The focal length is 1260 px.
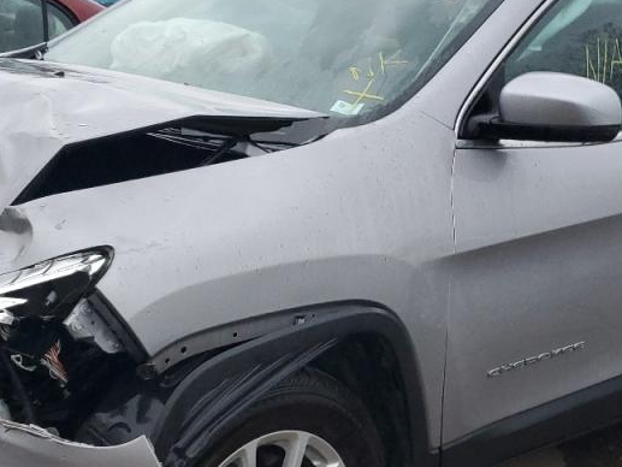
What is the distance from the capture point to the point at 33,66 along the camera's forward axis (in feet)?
11.9

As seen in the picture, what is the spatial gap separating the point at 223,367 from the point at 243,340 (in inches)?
3.2

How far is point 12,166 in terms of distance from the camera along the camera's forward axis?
8.29 feet

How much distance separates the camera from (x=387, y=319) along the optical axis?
2878mm

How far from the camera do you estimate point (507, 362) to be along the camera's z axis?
328 centimetres

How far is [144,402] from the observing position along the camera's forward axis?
241cm

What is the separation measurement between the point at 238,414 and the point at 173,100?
84cm

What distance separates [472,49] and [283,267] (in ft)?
3.01

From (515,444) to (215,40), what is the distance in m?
1.41

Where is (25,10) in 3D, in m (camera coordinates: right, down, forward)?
(-1.39, -1.08, 6.19)

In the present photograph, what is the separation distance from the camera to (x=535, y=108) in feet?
9.95

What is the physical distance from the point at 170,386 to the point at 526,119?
115 cm

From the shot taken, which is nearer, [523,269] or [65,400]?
[65,400]

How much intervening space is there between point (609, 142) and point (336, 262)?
1048 mm

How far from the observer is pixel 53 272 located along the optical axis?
234 centimetres

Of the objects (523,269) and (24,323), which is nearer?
(24,323)

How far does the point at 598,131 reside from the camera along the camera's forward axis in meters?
3.05

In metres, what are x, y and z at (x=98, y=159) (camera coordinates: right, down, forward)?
(-0.45, -0.15, 2.65)

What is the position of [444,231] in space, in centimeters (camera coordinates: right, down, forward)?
(32, 0, 303)

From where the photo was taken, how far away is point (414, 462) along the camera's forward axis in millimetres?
3104
